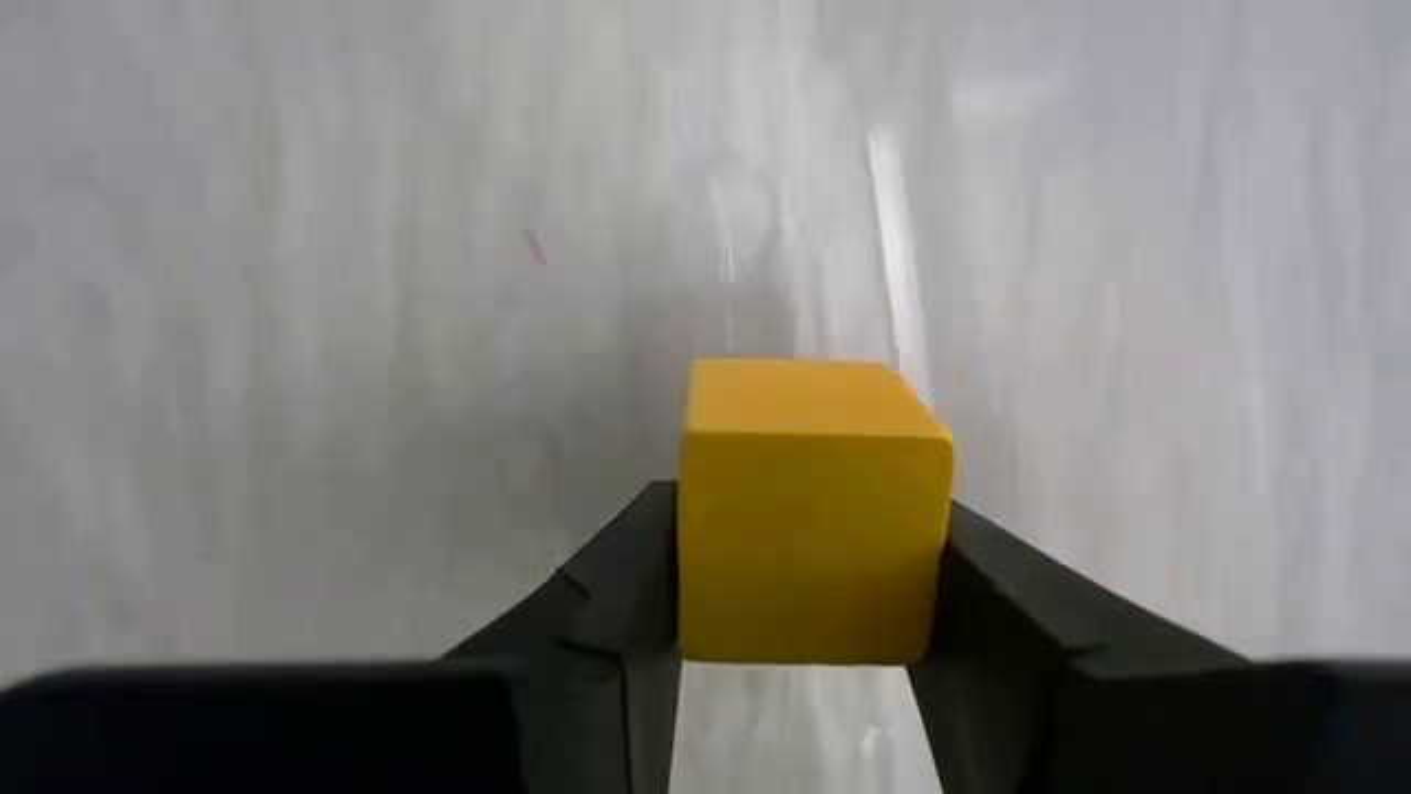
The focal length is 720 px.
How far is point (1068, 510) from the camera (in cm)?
13.3
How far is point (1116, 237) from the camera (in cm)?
13.0
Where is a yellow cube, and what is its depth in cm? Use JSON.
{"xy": [816, 451], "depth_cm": 7.4}
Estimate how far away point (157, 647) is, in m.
0.131
